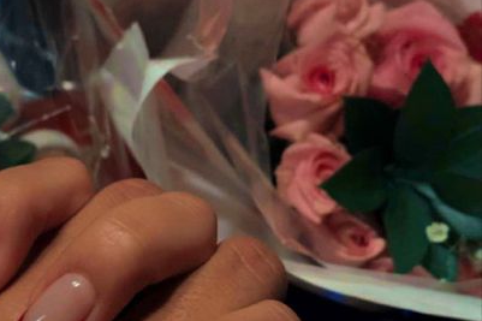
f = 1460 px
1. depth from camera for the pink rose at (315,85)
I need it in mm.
It's about 437 mm away.
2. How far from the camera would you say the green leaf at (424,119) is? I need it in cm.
Close to 42.5 cm.
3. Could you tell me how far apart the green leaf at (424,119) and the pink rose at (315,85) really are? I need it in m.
Best guess: 0.034 m.
